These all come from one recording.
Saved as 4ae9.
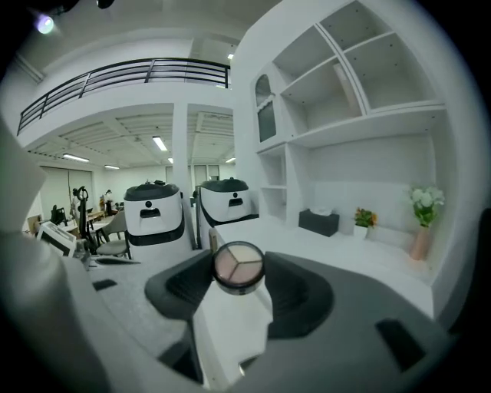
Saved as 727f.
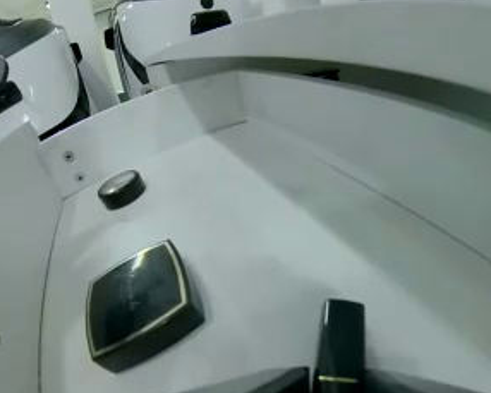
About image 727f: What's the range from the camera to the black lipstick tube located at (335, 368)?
The photo places the black lipstick tube located at (335, 368) at a depth of 0.089 m.
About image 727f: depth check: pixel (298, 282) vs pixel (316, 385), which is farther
Of pixel (298, 282) and pixel (316, 385), the one sitting further away is pixel (298, 282).
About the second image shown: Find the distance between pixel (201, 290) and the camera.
Along the camera's viewing axis, pixel (201, 290) is 0.159 m out.
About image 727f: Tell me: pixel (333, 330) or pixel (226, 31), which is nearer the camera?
Of pixel (226, 31) and pixel (333, 330), the one nearer the lens is pixel (333, 330).
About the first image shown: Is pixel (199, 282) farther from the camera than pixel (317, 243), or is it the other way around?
Between pixel (199, 282) and pixel (317, 243), the more distant from the lens is pixel (317, 243).
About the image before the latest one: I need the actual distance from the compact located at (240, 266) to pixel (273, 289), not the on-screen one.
Pixel (273, 289) lies at a distance from the compact located at (240, 266) of about 0.034 m.
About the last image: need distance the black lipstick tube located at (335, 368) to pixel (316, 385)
Between the black lipstick tube located at (335, 368) and pixel (316, 385), the distance is 0.011 m.
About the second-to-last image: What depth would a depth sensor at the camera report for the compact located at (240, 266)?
In camera coordinates, the compact located at (240, 266) has a depth of 0.092 m.
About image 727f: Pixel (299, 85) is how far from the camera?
Pixel (299, 85) appears at a camera distance of 0.251 m.
